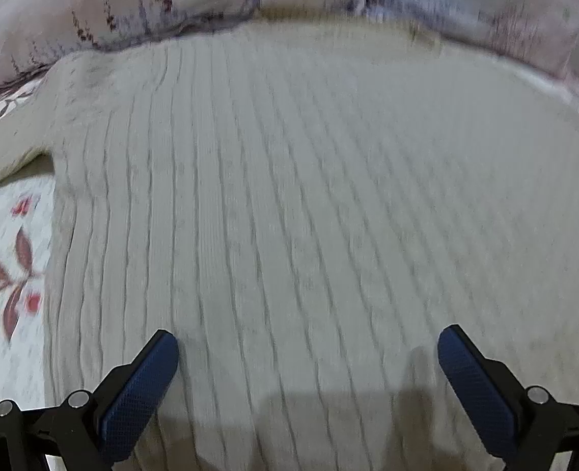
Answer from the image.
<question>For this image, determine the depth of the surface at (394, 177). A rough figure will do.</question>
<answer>17 cm.</answer>
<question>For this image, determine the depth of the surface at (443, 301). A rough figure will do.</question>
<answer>13 cm.</answer>
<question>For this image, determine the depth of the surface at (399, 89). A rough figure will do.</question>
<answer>23 cm.</answer>
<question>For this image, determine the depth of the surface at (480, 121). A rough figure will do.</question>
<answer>22 cm.</answer>
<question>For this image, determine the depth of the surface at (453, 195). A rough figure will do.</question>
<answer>17 cm.</answer>
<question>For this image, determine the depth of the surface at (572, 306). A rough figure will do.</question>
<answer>13 cm.</answer>
